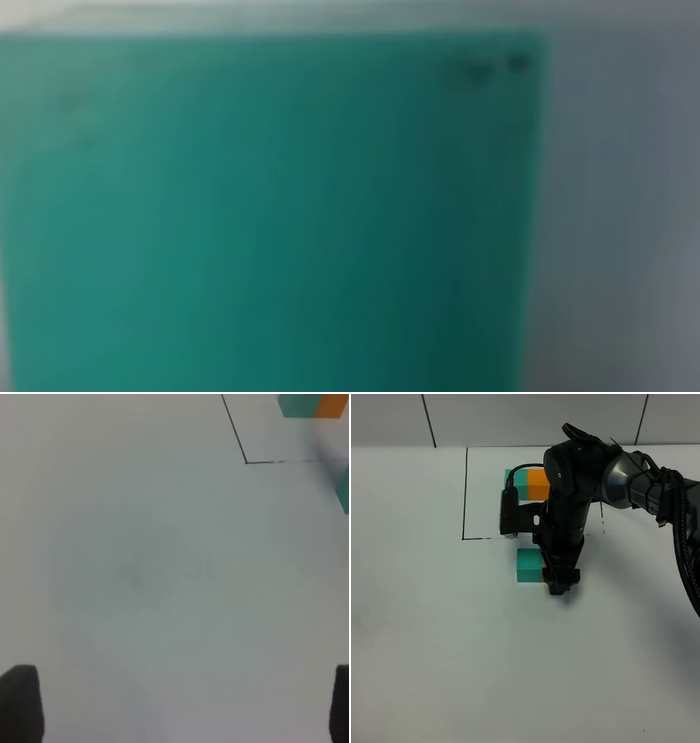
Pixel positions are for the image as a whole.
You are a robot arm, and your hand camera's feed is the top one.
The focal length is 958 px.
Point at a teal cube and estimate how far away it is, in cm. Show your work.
Location: (259, 274)
Edges: (2, 268), (527, 268)
Apparent size = 527 − 2 = 525 px
Physical size ≈ 4.5 cm
Distance from the camera = focal length × physical size ÷ apparent size = 958 × 4.5 ÷ 525 = 8.2 cm
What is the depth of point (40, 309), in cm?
8.3
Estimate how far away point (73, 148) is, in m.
0.08
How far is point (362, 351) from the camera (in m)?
0.09
